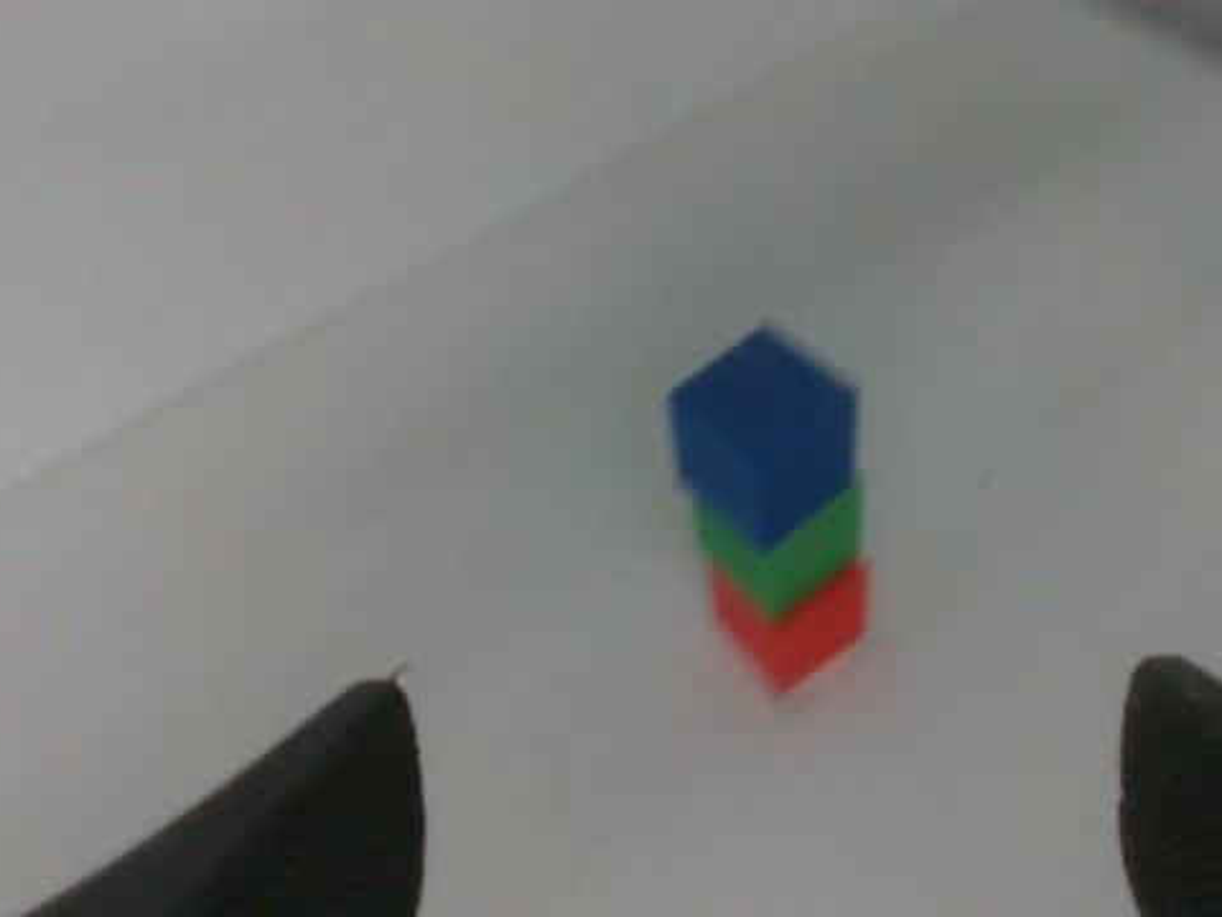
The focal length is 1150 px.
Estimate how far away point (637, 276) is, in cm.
67.4
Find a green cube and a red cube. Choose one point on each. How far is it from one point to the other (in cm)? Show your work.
Green cube: at (780, 574), depth ≈ 44.8 cm
Red cube: at (793, 645), depth ≈ 48.2 cm
Offset across the image ≈ 3.4 cm
Depth offset = 48.2 - 44.8 = 3.4 cm
Distance = √(offset across the image² + depth offset²) = √(3.4² + 3.4²) = 4.8 cm
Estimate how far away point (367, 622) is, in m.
0.540
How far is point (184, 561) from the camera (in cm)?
57.3
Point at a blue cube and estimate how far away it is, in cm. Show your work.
Position in the image: (765, 411)
Edge pixels: (713, 365), (823, 505)
Apparent size = √((823 - 713)² + (505 - 365)²) = 178 px
Real size ≈ 6.8 cm
Depth = focal length · real size / apparent size = 1150 · 6.8 / 178 = 43.9 cm
